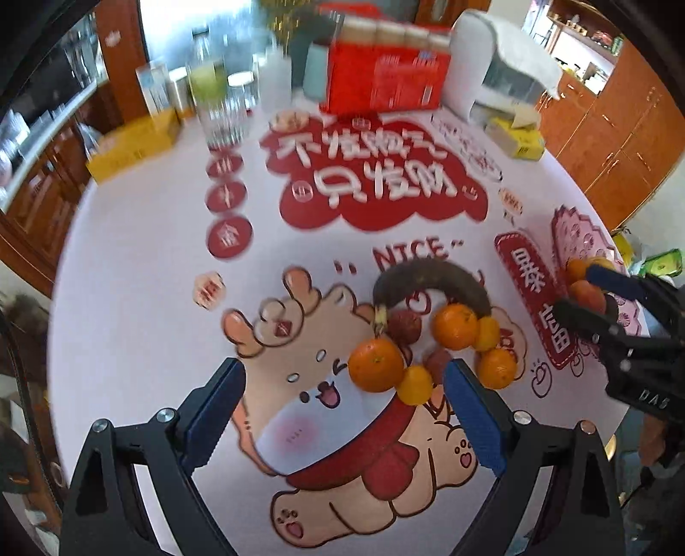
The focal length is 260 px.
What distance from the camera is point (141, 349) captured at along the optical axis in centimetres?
21.0

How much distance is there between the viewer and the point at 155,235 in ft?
0.88

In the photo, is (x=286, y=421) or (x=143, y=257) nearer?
(x=286, y=421)

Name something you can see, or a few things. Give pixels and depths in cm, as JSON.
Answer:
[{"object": "blackened curved banana", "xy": [433, 278], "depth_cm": 24.9}]

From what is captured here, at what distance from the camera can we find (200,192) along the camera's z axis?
30.0cm

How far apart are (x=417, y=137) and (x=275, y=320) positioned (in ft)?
1.31

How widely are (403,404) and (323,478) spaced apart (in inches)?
3.93

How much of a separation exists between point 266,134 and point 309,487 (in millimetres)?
473

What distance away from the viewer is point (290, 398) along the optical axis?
0.21 meters

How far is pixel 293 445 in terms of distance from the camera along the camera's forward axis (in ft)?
0.64

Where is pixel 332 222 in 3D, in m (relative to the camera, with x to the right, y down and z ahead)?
(-0.009, -0.078, 0.296)

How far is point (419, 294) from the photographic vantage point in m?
0.27

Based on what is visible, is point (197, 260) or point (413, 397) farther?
point (197, 260)

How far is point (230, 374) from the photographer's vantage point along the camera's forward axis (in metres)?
0.10

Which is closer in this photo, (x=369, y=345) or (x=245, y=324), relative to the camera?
(x=369, y=345)

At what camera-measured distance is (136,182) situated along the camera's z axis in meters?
0.30

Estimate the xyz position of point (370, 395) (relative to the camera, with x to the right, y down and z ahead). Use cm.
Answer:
(2.6, 9.4, 22.1)

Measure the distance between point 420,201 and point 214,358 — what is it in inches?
12.23
